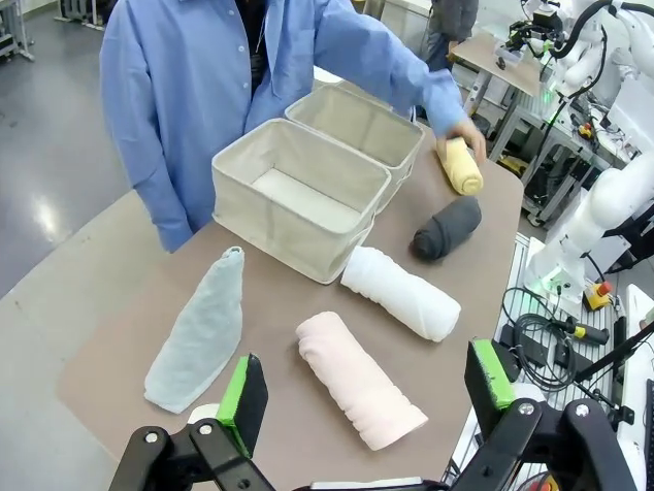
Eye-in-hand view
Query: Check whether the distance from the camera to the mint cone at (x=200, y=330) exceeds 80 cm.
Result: no
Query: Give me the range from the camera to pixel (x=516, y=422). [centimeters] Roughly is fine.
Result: about 8 cm
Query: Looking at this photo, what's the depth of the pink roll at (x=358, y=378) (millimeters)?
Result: about 500 mm
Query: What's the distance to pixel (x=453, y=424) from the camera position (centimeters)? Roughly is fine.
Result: about 55 cm
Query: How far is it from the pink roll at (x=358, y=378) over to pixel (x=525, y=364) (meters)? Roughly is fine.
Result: about 0.53 m
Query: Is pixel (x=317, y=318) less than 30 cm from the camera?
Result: no
